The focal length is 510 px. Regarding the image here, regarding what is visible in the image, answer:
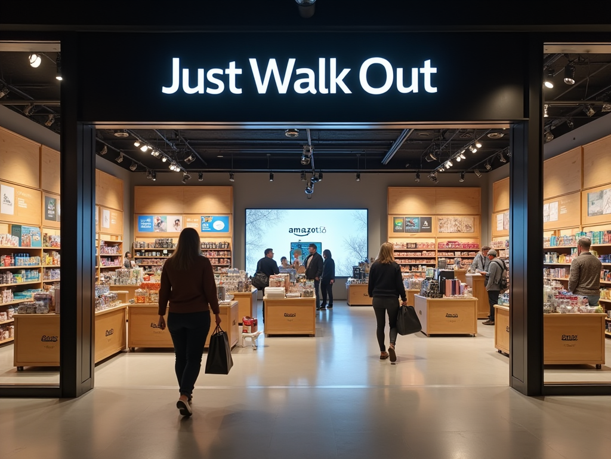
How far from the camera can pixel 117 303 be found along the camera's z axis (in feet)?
23.8

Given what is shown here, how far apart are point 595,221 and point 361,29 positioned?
21.5 ft

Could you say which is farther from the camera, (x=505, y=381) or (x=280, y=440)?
(x=505, y=381)

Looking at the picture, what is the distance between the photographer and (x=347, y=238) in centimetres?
1581

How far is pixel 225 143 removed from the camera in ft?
44.5

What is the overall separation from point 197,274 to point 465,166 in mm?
13150

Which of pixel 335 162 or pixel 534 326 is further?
pixel 335 162

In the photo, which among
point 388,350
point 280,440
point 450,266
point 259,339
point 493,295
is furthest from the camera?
point 450,266

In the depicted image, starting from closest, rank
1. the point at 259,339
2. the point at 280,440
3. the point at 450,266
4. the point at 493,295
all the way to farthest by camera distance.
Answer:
the point at 280,440, the point at 259,339, the point at 493,295, the point at 450,266

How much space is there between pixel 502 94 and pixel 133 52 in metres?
3.63

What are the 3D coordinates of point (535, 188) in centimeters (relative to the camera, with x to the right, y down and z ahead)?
(222, -39, 491)

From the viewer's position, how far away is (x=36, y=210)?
358 inches

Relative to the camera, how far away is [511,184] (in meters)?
5.30

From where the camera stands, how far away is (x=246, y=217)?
1568cm

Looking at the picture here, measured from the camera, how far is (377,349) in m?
7.43

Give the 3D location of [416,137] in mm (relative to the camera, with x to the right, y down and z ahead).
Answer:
(2783, -2291, 12750)

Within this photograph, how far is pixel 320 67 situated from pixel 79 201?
2.66m

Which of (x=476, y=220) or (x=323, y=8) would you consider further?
(x=476, y=220)

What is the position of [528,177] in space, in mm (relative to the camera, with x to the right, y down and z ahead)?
(2154, -498, 4914)

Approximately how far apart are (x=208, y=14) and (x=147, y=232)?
11389mm

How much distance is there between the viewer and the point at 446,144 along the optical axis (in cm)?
1320

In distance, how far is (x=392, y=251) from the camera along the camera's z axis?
6.45 m

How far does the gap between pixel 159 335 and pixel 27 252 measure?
3.72 m
